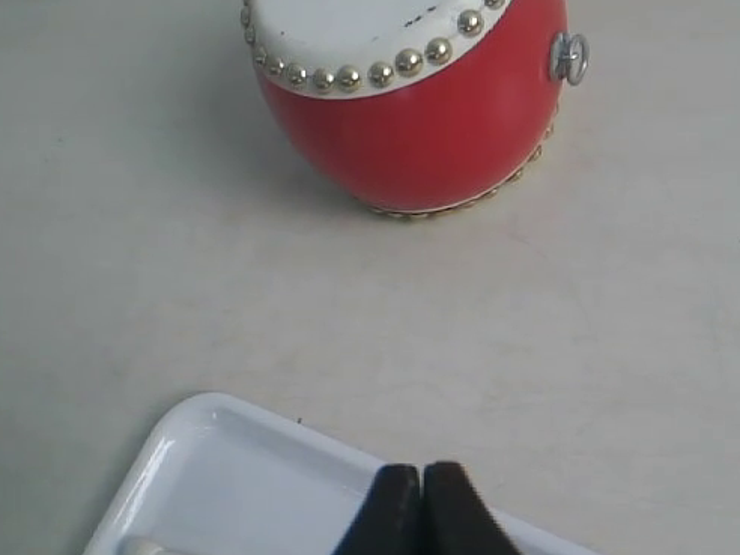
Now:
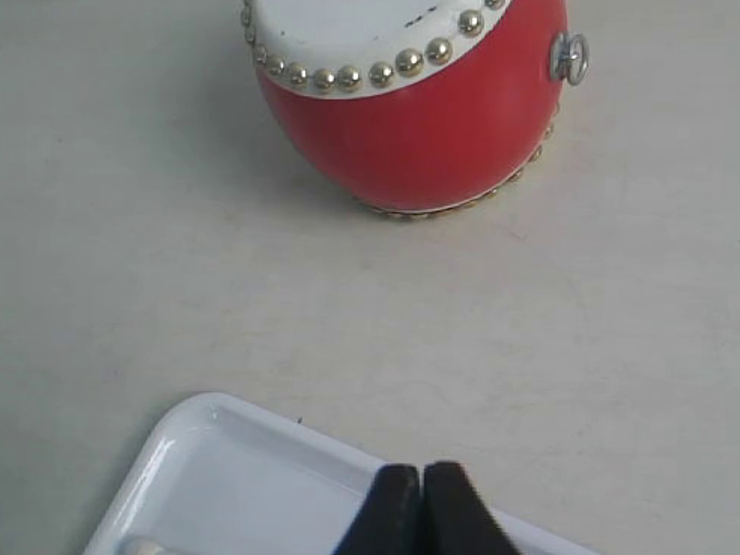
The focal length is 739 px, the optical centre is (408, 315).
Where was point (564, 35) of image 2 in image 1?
[564, 35]
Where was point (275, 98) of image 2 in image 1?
[275, 98]
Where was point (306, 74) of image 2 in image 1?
[305, 74]
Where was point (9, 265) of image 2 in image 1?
[9, 266]
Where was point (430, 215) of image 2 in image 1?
[430, 215]
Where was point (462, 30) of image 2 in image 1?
[461, 30]
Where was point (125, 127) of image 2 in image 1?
[125, 128]
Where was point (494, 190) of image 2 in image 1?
[493, 190]
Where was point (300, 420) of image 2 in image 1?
[299, 420]
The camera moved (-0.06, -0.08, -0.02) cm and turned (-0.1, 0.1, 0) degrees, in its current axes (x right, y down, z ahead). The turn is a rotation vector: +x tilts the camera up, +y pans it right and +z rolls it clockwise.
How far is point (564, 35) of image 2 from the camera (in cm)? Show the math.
Same point in image 1: (564, 35)
Lens distortion: small
Corrected for the turn = (564, 35) rotated by (0.1, -0.1, 0) degrees = (563, 34)
Disparity in x = 563 − 564 = -1 px, too small to triangulate
Estimated depth ≈ 32.2 cm
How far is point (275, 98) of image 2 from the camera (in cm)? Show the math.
Same point in image 1: (275, 98)
Lens distortion: small
Corrected for the turn = (275, 98) rotated by (0.1, -0.1, 0) degrees = (274, 97)
Disparity in x = 274 − 275 = -1 px, too small to triangulate
Estimated depth ≈ 32.0 cm
